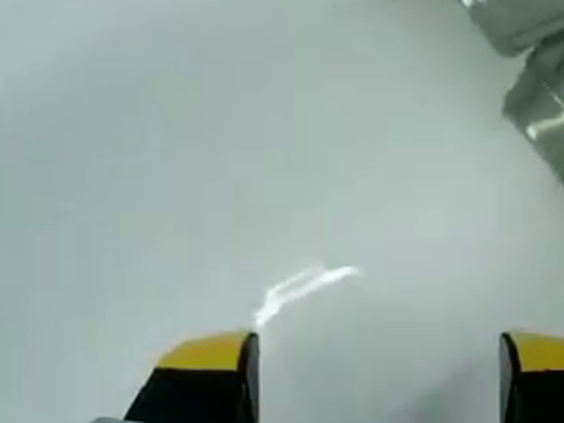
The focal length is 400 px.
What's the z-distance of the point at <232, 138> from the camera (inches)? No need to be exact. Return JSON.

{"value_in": 8}

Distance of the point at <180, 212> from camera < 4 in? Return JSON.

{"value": false}

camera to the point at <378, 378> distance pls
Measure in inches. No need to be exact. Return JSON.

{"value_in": 6}

